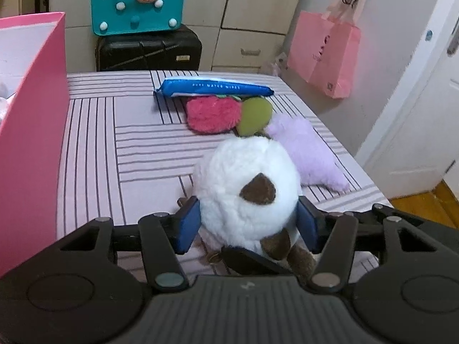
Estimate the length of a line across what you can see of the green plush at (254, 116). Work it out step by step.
Actual size ≈ 3.4 cm
Edges: (241, 113), (269, 120)
Size in pixels = √((269 - 241)² + (120 - 113)²) = 29 px
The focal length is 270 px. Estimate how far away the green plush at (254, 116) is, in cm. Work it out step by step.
Distance from the camera = focal length · actual size / size in pixels = 270 · 3.4 / 29 = 31.7 cm
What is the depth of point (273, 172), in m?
0.147
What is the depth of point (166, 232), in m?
0.104
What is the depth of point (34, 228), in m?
0.112
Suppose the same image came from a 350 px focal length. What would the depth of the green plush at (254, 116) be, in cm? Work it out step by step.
Distance from the camera = focal length · actual size / size in pixels = 350 · 3.4 / 29 = 41.0 cm
